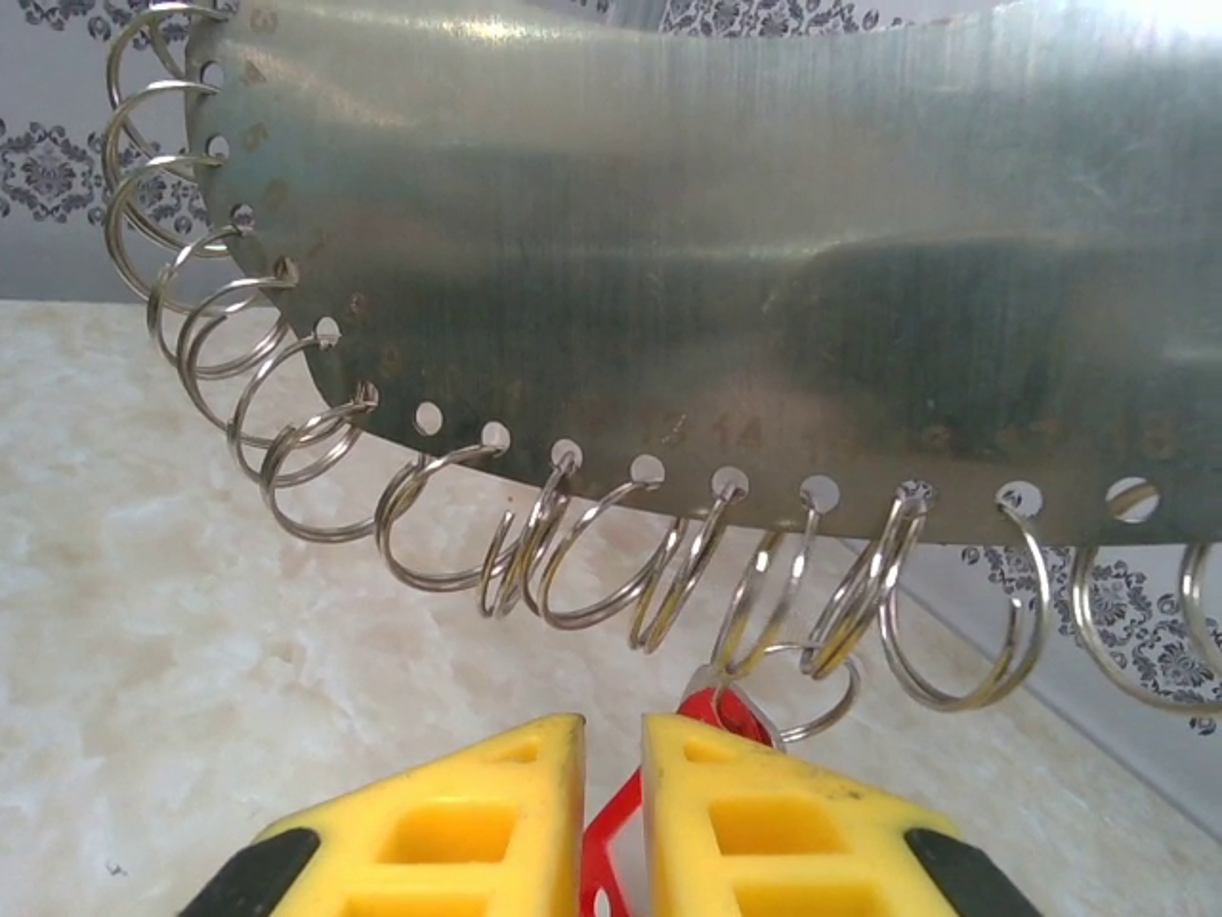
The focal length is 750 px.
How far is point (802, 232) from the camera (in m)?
0.076
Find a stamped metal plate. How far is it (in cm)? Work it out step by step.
Pixel: (881, 258)
Opposite edges: (704, 41), (704, 511)
Size in the image = 511 − 41 = 470 px
True size ≈ 5.0 cm
Distance = focal length × true size ÷ size in the image = 750 × 5.0 ÷ 470 = 8.0 cm
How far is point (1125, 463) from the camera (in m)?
0.072
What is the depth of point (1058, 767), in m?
0.478
